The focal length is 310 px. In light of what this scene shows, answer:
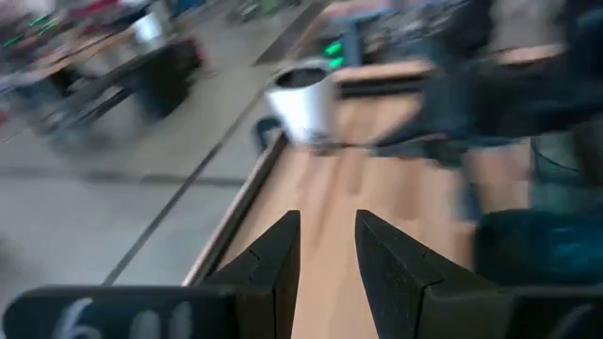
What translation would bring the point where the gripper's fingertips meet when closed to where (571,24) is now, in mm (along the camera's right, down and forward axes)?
(161, -113, 83)

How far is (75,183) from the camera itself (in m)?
2.749

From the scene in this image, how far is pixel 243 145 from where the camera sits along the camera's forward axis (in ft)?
8.332

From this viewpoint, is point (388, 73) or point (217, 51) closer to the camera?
point (388, 73)

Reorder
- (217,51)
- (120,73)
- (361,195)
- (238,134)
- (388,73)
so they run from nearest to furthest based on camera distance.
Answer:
1. (361,195)
2. (388,73)
3. (238,134)
4. (120,73)
5. (217,51)

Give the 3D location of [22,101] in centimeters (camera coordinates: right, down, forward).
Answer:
(-278.1, -70.1, 298.5)

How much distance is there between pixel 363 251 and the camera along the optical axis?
9.5 cm

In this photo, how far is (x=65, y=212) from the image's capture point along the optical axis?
7.906 ft

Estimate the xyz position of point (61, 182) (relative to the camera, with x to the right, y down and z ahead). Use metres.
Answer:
(-2.266, 0.095, 2.829)

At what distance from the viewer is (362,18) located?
1.615 meters

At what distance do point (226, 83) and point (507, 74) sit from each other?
12.747 ft

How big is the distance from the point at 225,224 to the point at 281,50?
4.178 m

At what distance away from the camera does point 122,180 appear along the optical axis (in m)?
2.592

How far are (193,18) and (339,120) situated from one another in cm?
627.4

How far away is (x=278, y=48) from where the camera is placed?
14.342ft

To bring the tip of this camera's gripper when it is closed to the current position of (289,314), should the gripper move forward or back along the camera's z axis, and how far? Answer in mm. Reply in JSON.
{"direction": "back", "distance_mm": 31}

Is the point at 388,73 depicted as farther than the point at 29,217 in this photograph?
No

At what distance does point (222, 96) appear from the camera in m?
3.512

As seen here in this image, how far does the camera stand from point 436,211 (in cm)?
43.8

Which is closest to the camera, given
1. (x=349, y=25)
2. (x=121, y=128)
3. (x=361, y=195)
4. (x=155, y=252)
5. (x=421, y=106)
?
(x=421, y=106)

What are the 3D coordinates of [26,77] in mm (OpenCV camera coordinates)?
(-2455, -839, 2681)

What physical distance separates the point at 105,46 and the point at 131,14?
918 mm

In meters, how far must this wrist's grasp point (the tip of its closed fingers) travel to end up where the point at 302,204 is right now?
0.412

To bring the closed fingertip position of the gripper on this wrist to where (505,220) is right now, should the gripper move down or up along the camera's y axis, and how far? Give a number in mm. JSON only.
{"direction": "down", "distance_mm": 43}

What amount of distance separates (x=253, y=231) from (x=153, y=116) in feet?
11.307

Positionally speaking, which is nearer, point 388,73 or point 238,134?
point 388,73

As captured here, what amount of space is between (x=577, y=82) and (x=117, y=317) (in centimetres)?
27.9
